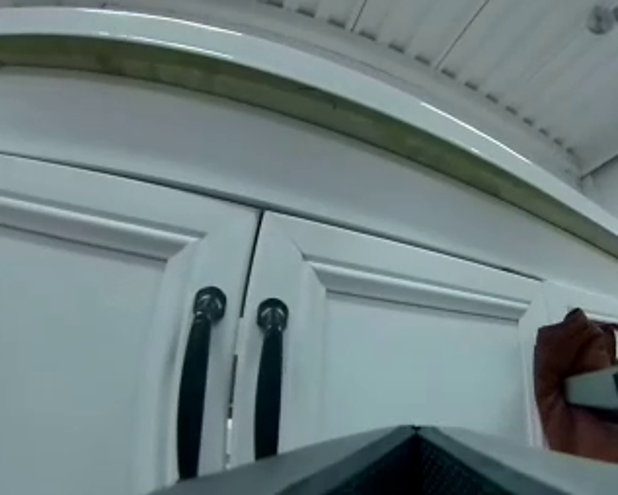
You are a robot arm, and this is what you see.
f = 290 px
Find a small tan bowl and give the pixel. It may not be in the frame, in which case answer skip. skip
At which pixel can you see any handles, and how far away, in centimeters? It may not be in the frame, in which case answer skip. (x=270, y=380), 15 centimetres
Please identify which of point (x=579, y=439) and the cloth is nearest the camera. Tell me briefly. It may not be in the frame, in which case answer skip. Point (x=579, y=439), by the look of it.
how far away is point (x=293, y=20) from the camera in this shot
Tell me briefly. Estimated at 195 centimetres.
